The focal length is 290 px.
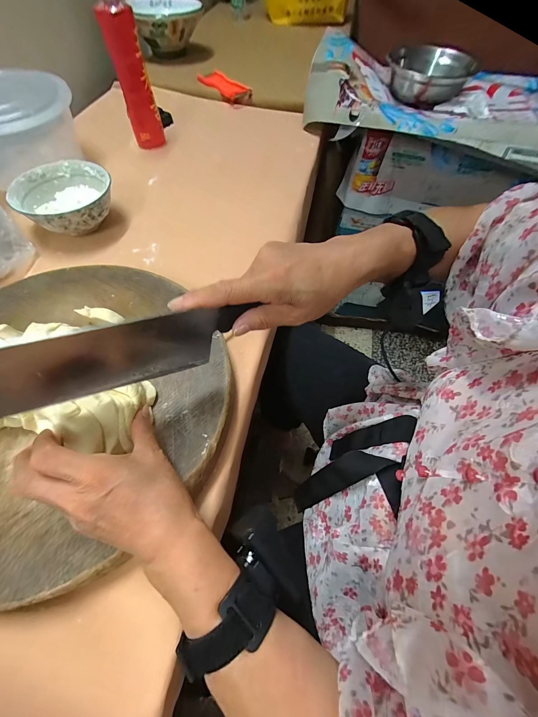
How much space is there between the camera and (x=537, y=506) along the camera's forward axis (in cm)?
15.6

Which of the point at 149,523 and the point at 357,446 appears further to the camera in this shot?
the point at 357,446

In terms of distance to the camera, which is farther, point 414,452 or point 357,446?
point 357,446

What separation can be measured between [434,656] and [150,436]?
0.23 meters

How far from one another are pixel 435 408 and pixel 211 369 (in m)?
0.22

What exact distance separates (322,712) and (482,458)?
0.602 feet

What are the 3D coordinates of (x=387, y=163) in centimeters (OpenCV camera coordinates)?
(29.6, -48.7, 71.2)

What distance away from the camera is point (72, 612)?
0.24m

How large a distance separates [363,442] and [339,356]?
0.25m

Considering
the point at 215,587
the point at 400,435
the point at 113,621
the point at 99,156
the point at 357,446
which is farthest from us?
the point at 99,156

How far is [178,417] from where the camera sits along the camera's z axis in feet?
0.95

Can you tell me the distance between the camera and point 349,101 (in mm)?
632

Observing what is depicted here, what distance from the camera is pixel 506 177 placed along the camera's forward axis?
73.7 centimetres

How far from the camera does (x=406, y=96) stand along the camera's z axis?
2.219 feet

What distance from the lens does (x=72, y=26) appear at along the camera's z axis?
0.75m

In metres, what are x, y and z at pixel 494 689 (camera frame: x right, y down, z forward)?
(0.096, 0.141, 0.121)

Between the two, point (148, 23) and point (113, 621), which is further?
point (148, 23)

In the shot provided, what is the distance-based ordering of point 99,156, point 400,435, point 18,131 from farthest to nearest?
point 99,156, point 18,131, point 400,435

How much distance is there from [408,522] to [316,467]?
20.7 cm

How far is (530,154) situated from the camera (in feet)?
1.95

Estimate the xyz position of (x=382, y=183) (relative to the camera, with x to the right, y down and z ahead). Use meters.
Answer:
(0.298, -0.457, 0.744)

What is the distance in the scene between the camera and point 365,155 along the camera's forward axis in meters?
0.71

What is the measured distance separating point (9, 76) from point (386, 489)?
854mm
